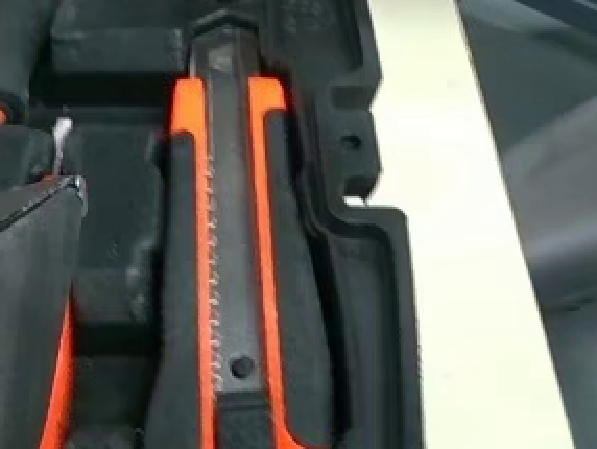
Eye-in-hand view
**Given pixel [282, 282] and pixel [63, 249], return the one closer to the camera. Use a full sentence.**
Between pixel [282, 282] and pixel [63, 249], the lens is nearest to pixel [63, 249].

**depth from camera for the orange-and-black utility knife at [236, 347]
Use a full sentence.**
Judging by eye, the orange-and-black utility knife at [236, 347] is 172 millimeters from the camera.

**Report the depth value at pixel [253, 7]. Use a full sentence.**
From where the picture was taken, pixel [253, 7] is about 226 millimeters away.

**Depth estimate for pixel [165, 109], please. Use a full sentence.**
Judging by eye, pixel [165, 109] is 219 millimeters from the camera.

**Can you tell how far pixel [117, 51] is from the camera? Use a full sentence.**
Looking through the camera, pixel [117, 51] is about 214 millimeters away.

